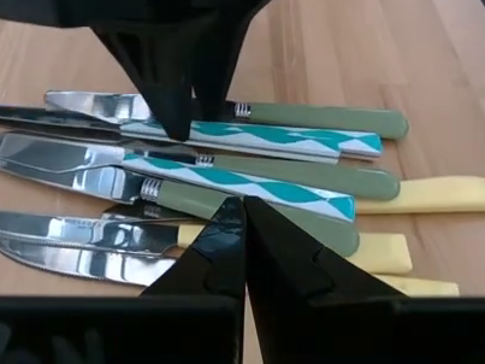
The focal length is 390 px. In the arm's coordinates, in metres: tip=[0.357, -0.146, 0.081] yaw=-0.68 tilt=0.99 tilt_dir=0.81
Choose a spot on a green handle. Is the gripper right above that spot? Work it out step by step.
Green handle: pixel (383, 122)
Going straight down, the gripper lands at: (203, 303)
Offset right in the image ≈ 0.111 m
Offset up in the image ≈ 0.106 m
Image right, in the arm's axes = (cos(yaw), sin(yaw)) = (cos(-0.68), sin(-0.68)) = (0.778, -0.629)
Image up, in the arm's axes = (-sin(yaw), cos(yaw)) = (0.629, 0.778)
Move = offset right × image right + offset up × image up = 0.111 × (0.778, -0.629) + 0.106 × (0.629, 0.778) = (0.153, 0.013) m
Target = tip + move = (0.357, -0.146) + (0.153, 0.013) = (0.510, -0.133) m
Distance to move = √(0.153² + 0.013²) = 0.154 m
Lined up (within 0.02 m)? 0.154 ≥ 0.02, so no
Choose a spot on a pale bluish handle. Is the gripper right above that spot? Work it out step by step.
Pale bluish handle: pixel (326, 203)
Going straight down, the gripper lands at: (203, 303)
Offset right in the image ≈ 0.059 m
Offset up in the image ≈ 0.044 m
Image right, in the arm's axes = (cos(yaw), sin(yaw)) = (cos(-0.68), sin(-0.68)) = (0.778, -0.629)
Image up, in the arm's axes = (-sin(yaw), cos(yaw)) = (0.629, 0.778)
Move = offset right × image right + offset up × image up = 0.059 × (0.778, -0.629) + 0.044 × (0.629, 0.778) = (0.074, -0.003) m
Target = tip + move = (0.357, -0.146) + (0.074, -0.003) = (0.431, -0.149) m
Distance to move = √(0.074² + (-0.003)²) = 0.074 m
Lined up (within 0.02 m)? 0.074 ≥ 0.02, so no
